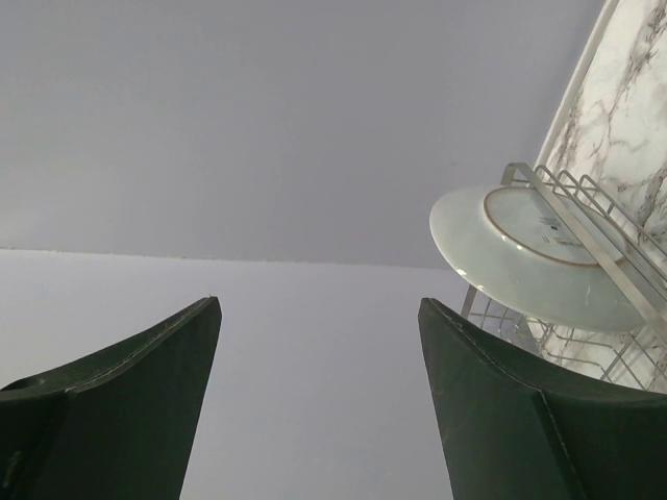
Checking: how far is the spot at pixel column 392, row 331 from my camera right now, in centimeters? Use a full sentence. Seen from the camera, the spot at pixel column 392, row 331 lies at a depth of 64.6 cm.
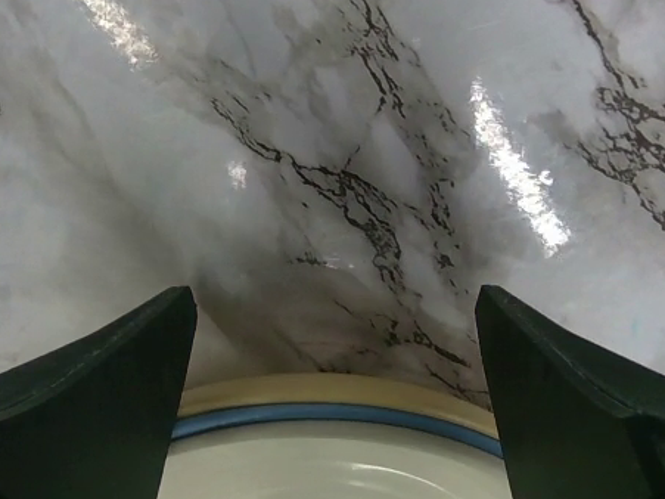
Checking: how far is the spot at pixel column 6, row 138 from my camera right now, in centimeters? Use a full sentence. Seen from the camera, the spot at pixel column 6, row 138 lies at a depth of 14.1 cm.
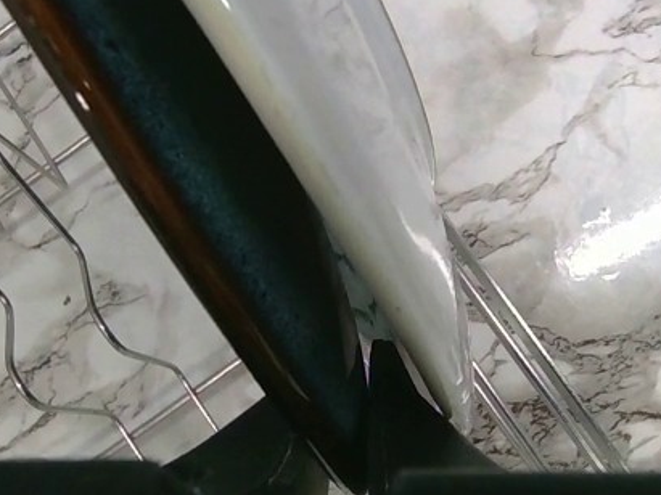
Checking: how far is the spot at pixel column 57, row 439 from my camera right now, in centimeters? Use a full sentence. Seen from the camera, the spot at pixel column 57, row 439 lies at a depth of 26.8 cm.
